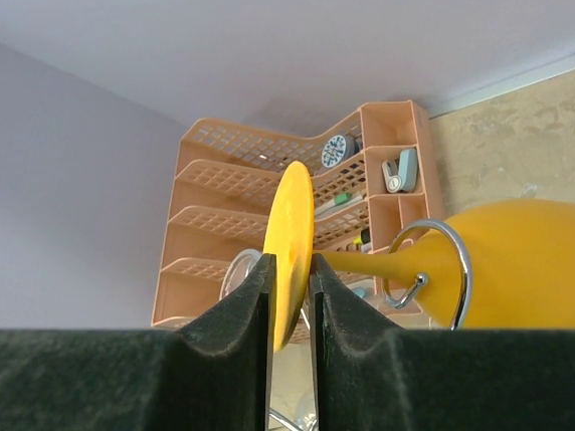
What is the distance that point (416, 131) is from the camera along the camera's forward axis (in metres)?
0.574

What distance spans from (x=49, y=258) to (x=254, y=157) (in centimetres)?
39.8

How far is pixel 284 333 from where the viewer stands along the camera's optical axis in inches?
5.13

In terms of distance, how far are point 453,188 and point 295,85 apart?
0.299 metres

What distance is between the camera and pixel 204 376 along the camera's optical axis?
0.151ft

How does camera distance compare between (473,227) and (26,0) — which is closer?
(473,227)

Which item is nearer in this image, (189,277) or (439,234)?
(439,234)

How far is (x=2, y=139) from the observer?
662 mm

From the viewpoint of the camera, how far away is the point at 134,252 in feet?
2.506

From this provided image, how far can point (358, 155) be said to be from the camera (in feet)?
1.942

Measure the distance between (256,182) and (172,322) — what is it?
0.264 metres

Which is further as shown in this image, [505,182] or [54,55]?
[54,55]

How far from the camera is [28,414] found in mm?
31

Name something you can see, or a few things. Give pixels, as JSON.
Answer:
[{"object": "orange wine glass", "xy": [529, 264]}]

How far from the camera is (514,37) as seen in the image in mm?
469

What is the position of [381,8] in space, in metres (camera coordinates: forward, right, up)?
(0.465, 0.112, 0.246)

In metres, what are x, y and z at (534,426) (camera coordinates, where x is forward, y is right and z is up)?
(0.030, 0.019, -0.016)

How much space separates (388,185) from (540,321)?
44.3cm
